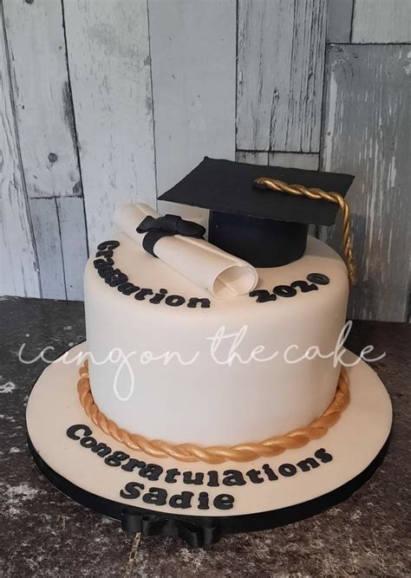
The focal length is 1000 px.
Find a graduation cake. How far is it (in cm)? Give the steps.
Pixel: (215, 363)
Endpoints: (147, 532), (293, 171)
Size in the image = sqrt((293 - 147)**2 + (532 - 171)**2) = 389 px
True size ~ 31.0 cm
Distance from the camera = focal length * true size / size in the image = 1000 * 31.0 / 389 = 79.7 cm
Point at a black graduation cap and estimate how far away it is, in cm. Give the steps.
Pixel: (258, 209)
Endpoints: (161, 195), (335, 219)
Size in the image = sqrt((335 - 161)**2 + (219 - 195)**2) = 176 px
True size ~ 14.4 cm
Distance from the camera = focal length * true size / size in the image = 1000 * 14.4 / 176 = 81.8 cm
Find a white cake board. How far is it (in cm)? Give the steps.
Pixel: (242, 502)
Endpoints: (36, 463), (377, 465)
Size in the image = sqrt((377 - 36)**2 + (465 - 463)**2) = 341 px
True size ~ 26.8 cm
Distance from the camera = focal length * true size / size in the image = 1000 * 26.8 / 341 = 78.6 cm
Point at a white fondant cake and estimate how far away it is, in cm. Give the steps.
Pixel: (204, 359)
Endpoints: (89, 348), (334, 346)
Size in the image = sqrt((334 - 89)**2 + (348 - 346)**2) = 245 px
True size ~ 19.2 cm
Distance from the camera = focal length * true size / size in the image = 1000 * 19.2 / 245 = 78.4 cm
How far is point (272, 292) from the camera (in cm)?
78.1
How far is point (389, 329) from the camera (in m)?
1.058
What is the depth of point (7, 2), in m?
0.992
